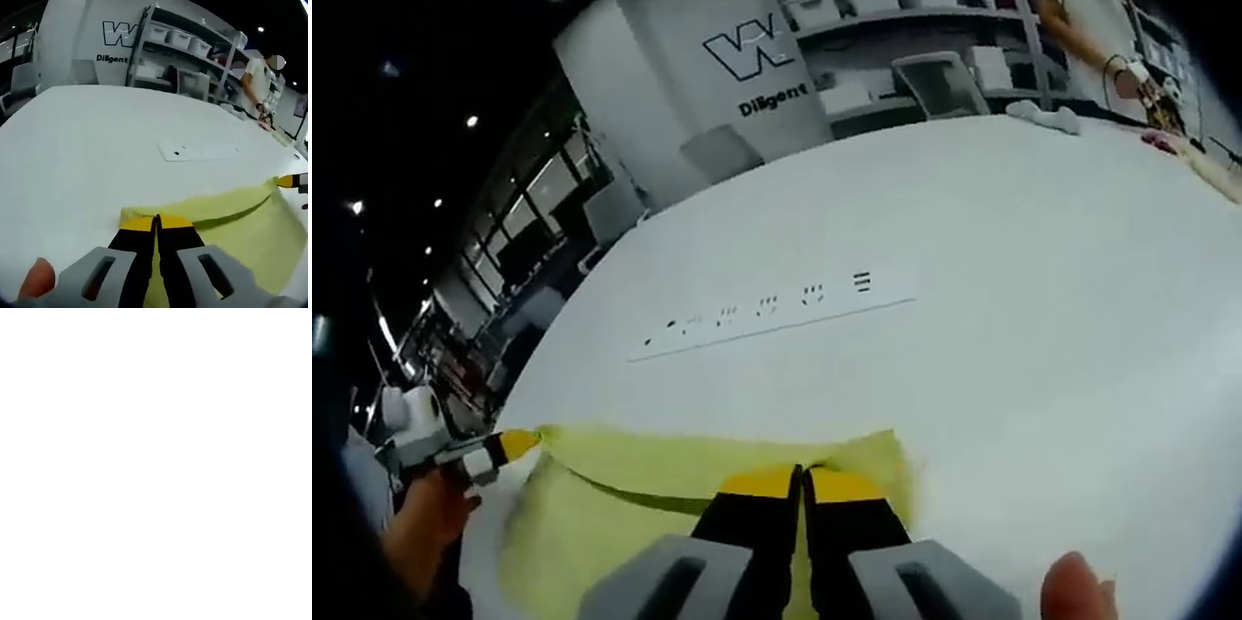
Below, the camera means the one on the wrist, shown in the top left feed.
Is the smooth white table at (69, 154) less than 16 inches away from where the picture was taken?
yes
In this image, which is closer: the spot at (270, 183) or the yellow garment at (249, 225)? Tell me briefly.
The yellow garment at (249, 225) is nearer.
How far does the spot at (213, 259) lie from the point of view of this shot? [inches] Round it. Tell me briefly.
I'd say 2 inches.
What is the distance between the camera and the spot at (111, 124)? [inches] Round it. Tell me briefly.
It's roughly 12 inches from the lens.
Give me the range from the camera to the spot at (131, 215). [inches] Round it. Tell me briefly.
It's roughly 5 inches from the lens.
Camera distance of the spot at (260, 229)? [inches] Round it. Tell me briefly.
6 inches from the camera.
